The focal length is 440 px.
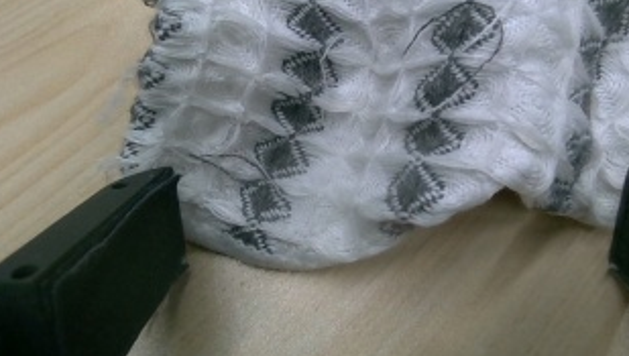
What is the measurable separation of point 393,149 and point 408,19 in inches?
0.94

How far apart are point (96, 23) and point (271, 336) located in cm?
10.4

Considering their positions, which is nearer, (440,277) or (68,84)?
(440,277)

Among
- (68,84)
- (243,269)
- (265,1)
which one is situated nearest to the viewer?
(265,1)

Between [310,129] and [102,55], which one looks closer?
[310,129]

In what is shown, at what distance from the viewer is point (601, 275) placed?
0.094 metres

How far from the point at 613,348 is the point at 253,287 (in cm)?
7.7

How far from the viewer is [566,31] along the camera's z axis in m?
0.074

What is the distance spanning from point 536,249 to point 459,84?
4.7 cm

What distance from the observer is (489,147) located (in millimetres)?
74

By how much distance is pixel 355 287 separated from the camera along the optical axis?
0.321ft

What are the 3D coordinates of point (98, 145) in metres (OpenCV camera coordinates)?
(-0.055, -0.008, 0.117)

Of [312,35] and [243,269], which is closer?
[312,35]

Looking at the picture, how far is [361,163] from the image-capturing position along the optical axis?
3.28 inches

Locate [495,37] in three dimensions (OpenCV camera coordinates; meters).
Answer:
(0.031, -0.024, 0.073)

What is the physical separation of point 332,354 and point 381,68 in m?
0.059

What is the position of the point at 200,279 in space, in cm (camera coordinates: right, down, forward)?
(-2.5, 2.2, 10.1)

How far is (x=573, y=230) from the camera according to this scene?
9.5cm

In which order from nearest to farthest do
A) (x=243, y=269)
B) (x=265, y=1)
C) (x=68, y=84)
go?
(x=265, y=1) → (x=243, y=269) → (x=68, y=84)

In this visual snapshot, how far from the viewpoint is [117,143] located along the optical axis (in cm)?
11.7

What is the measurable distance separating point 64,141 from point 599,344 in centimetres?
13.4

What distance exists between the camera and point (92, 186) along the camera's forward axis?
0.113 meters

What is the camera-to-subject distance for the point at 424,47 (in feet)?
0.256
